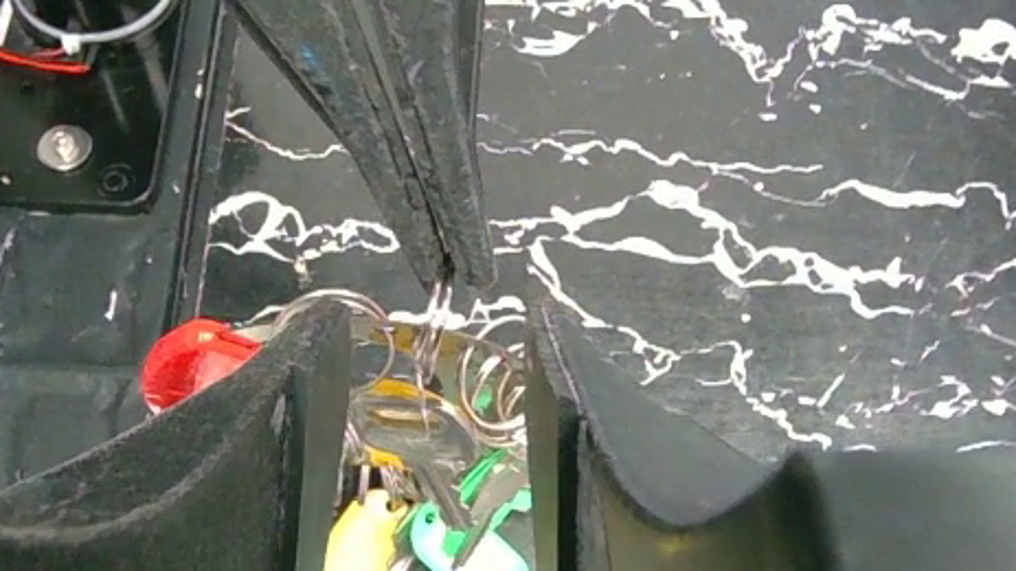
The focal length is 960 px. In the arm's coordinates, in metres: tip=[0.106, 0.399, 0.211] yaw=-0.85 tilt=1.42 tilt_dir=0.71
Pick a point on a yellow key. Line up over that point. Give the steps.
Yellow key: at (360, 543)
Going straight down, the gripper lands at: (391, 560)
Offset right in the picture ≈ -0.009 m
Offset up in the picture ≈ 0.004 m
Picture right, in the arm's axes = (cos(yaw), sin(yaw)) = (cos(-0.85), sin(-0.85)) = (0.660, -0.751)
Picture up, in the arm's axes = (-sin(yaw), cos(yaw)) = (0.751, 0.660)
Move = offset right × picture right + offset up × picture up = -0.009 × (0.660, -0.751) + 0.004 × (0.751, 0.660) = (-0.003, 0.009) m
New position = tip + move = (0.106, 0.399) + (-0.003, 0.009) = (0.103, 0.408) m
Length of the move = √((-0.003)² + 0.009²) = 0.009 m
Lined up before the move (within 0.02 m)? 0.009 < 0.02, so yes
